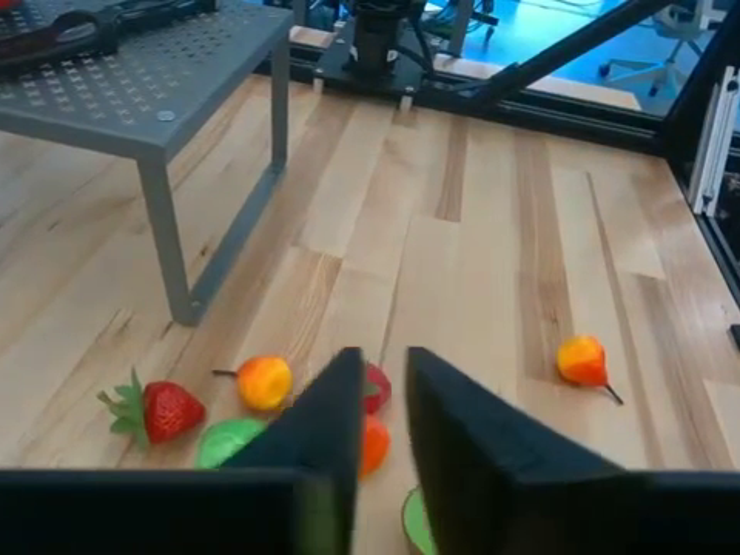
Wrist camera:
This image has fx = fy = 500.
Looking through the camera, pixel [59, 235] is about 361mm away.
Of pixel [110, 264] and the strawberry at [164, 409], the more distant from the viewpoint is pixel [110, 264].
From the viewpoint of this photo, pixel [466, 512] is 70mm away.
The range from the camera to pixel [133, 56] is 285mm.
In camera coordinates, pixel [113, 43] has a depth of 282mm.
Comparing how far pixel [273, 204] and pixel [470, 178] are from the camera, the farther is pixel [470, 178].
The distance from pixel [466, 512] to the strawberry at [164, 409] is 216mm.
